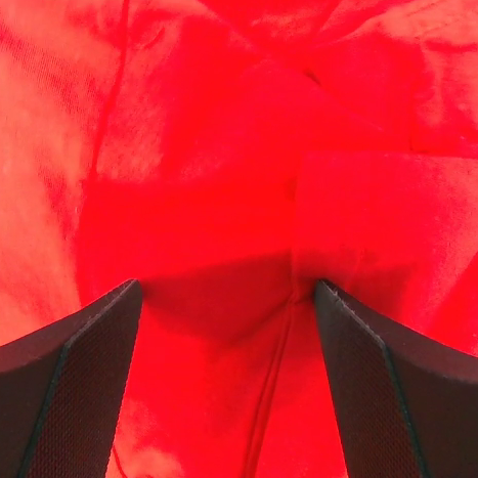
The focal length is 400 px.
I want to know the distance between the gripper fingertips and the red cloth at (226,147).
2.0 inches.
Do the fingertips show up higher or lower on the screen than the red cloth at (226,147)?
Lower.
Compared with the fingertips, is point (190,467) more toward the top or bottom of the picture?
Bottom.
